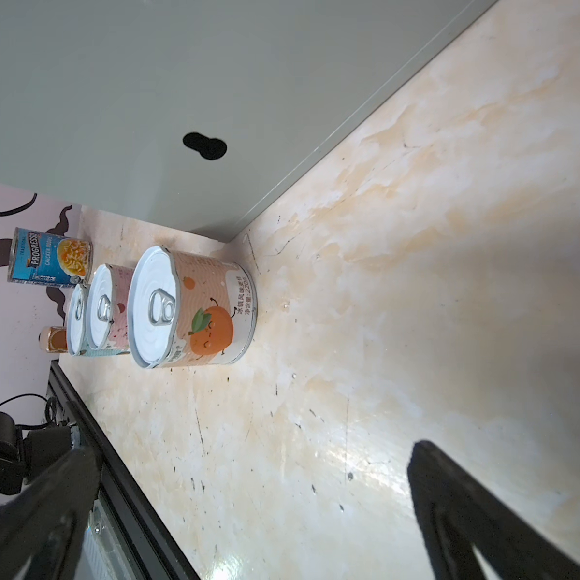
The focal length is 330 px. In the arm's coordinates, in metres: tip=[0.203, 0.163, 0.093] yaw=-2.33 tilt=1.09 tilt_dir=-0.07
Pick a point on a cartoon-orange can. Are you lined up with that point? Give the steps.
Cartoon-orange can: at (191, 295)
Spot straight below the gripper: (389, 429)
Offset right in the image ~ -0.085 m
Offset up in the image ~ 0.065 m
Image right, in the arm's axes = (cos(yaw), sin(yaw)) = (cos(-2.33), sin(-2.33)) = (-0.688, -0.725)
Image up, in the arm's axes = (-sin(yaw), cos(yaw)) = (0.725, -0.688)
Move = offset right * image right + offset up * image up = -0.085 * (-0.688, -0.725) + 0.065 * (0.725, -0.688) = (0.106, 0.017) m
Goal = tip + move = (0.203, 0.163) + (0.106, 0.017) = (0.309, 0.180) m
Distance to move = sqrt(0.106**2 + 0.017**2) = 0.107 m
Lined up (within 0.02 m)? 0.107 >= 0.02, so no
